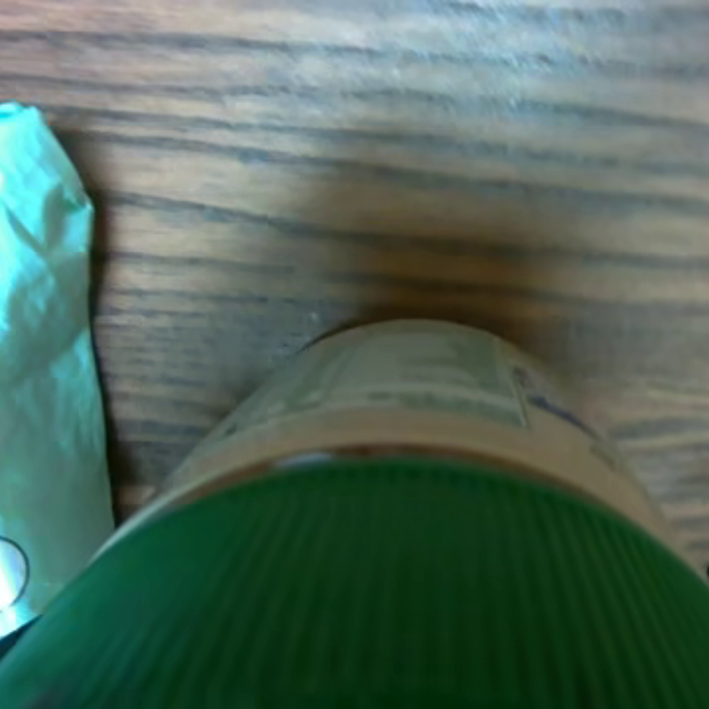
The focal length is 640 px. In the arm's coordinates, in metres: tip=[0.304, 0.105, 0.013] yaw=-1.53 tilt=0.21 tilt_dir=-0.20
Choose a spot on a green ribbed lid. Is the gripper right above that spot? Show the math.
Green ribbed lid: at (402, 581)
Spot straight below the gripper: (444, 519)
Offset right in the image ≈ -0.006 m
Offset up in the image ≈ 0.026 m (measured in the arm's xy plane; from this camera angle, the point appears below the landing spot)
Image right, in the arm's axes = (cos(yaw), sin(yaw)) = (cos(-1.53), sin(-1.53)) = (0.041, -0.999)
Image up, in the arm's axes = (-sin(yaw), cos(yaw)) = (0.999, 0.041)
Move = offset right × image right + offset up × image up = -0.006 × (0.041, -0.999) + 0.026 × (0.999, 0.041) = (0.026, 0.007) m
Goal = tip + move = (0.304, 0.105) + (0.026, 0.007) = (0.330, 0.112) m
Distance to move = √(0.026² + 0.007²) = 0.027 m
Lined up (within 0.02 m)? 0.027 ≥ 0.02, so no
